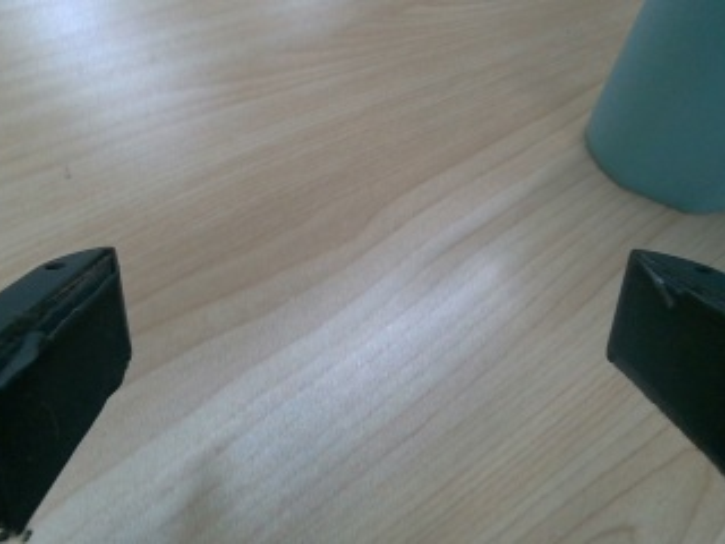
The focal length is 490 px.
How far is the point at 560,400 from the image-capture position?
15.9 centimetres

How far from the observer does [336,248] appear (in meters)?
0.181

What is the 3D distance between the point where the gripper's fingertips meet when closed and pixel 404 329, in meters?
0.065

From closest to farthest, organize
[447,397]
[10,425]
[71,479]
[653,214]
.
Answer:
[10,425], [71,479], [447,397], [653,214]

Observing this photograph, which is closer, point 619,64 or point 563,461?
point 563,461

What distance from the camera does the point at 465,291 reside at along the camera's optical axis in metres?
0.178

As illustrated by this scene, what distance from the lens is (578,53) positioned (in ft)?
0.891

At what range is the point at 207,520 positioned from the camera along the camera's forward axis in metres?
0.128

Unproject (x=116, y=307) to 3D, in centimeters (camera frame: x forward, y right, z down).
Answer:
(8.4, -4.3, 0.6)

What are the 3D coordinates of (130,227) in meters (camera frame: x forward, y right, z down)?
(0.175, -0.085, -0.016)

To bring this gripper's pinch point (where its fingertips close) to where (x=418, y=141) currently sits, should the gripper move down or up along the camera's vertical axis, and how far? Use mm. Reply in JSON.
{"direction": "up", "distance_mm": 53}

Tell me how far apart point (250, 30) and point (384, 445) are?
214mm

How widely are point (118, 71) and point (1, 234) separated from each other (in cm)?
9.8

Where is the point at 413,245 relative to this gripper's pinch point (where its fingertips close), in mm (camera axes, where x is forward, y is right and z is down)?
(78, 20, -5)

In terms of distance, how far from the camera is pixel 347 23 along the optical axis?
0.861 feet

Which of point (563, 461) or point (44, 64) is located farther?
point (44, 64)

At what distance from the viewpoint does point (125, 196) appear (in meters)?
0.182

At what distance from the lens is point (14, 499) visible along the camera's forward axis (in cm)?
6.0

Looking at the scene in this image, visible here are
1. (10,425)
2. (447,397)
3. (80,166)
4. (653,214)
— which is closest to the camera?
(10,425)

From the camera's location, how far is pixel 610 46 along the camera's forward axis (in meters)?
0.279

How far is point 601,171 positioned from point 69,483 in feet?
0.754

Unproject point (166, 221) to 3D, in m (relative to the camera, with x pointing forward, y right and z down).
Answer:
(0.178, -0.073, -0.019)

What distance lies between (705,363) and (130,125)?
0.211 metres

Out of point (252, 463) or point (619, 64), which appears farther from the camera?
point (619, 64)

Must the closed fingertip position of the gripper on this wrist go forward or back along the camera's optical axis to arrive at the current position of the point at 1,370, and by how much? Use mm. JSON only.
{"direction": "back", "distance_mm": 50}

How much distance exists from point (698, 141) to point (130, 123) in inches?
8.75

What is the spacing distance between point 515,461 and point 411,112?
0.508 ft
